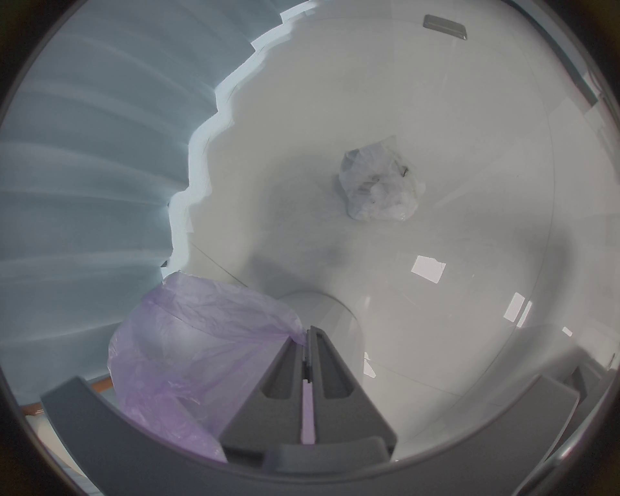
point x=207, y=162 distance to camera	388 millimeters
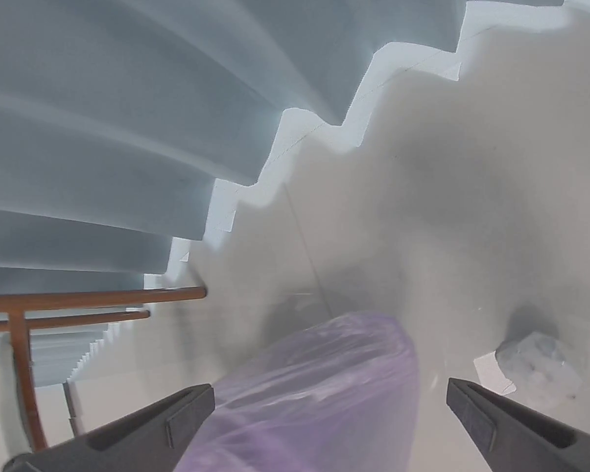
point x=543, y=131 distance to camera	234 millimeters
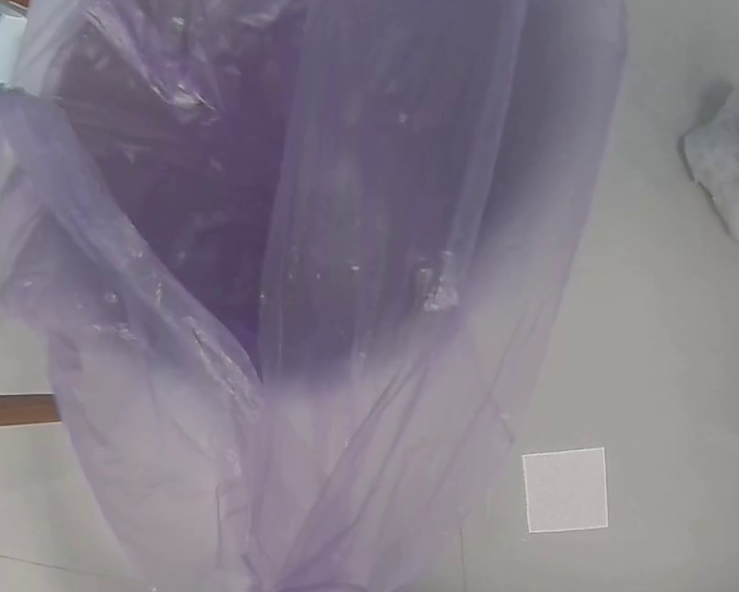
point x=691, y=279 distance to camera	314 millimeters
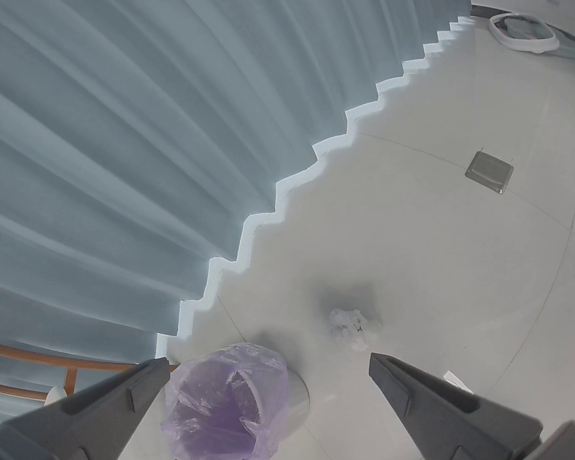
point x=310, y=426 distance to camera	388 millimeters
